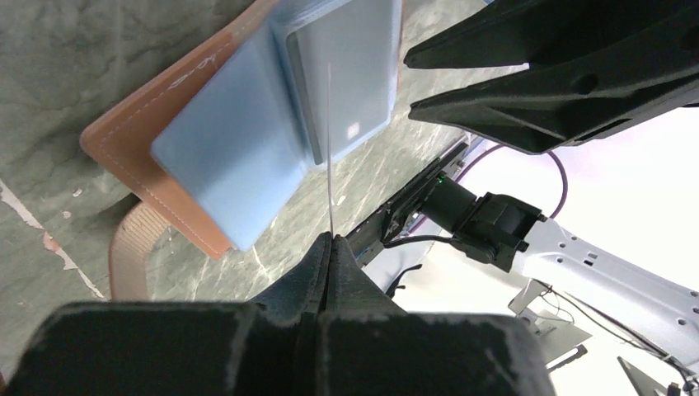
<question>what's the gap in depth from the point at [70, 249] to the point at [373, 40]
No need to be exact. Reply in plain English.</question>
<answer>Around 0.03 metres, I think.</answer>
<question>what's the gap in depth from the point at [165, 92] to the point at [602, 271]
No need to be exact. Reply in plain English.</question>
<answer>Around 0.26 metres, I think.</answer>
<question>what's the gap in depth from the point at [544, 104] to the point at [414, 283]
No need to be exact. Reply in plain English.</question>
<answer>Around 0.74 metres, I think.</answer>
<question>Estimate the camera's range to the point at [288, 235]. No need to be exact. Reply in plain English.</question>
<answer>It's 0.27 metres away.</answer>
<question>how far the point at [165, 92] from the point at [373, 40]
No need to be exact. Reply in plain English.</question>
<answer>It's about 0.09 metres.</answer>
